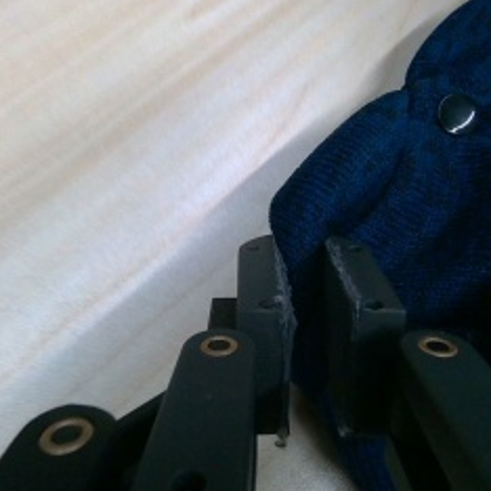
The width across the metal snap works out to 0.011m.
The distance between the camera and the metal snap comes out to 0.122m.
